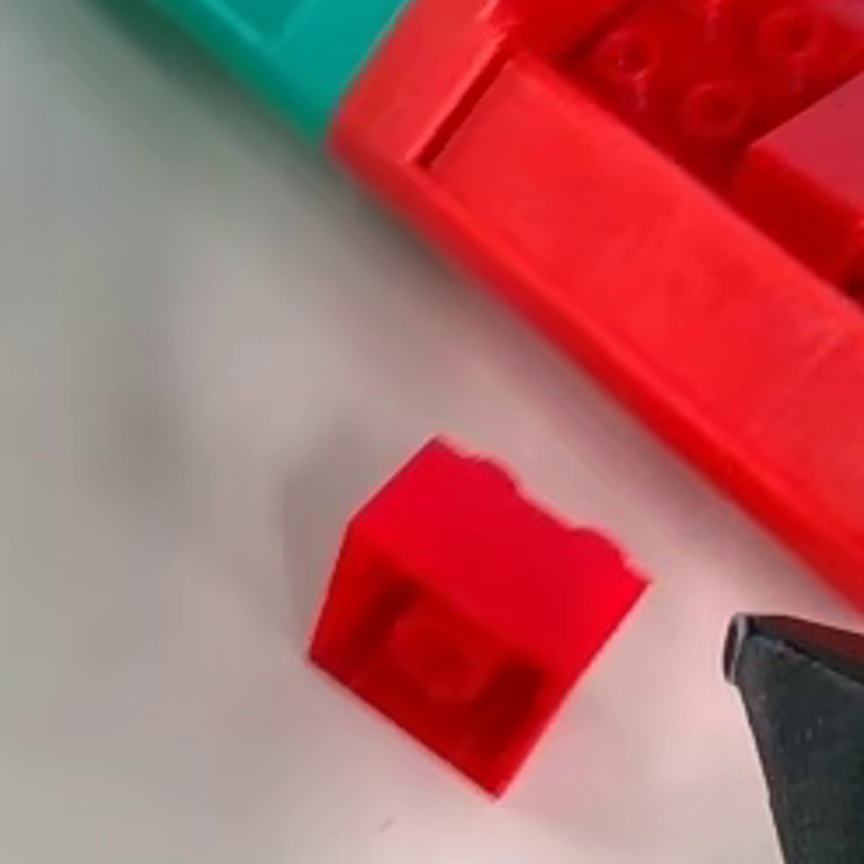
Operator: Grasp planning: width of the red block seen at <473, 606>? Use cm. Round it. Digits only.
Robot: 3
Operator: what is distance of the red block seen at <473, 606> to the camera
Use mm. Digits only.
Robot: 156
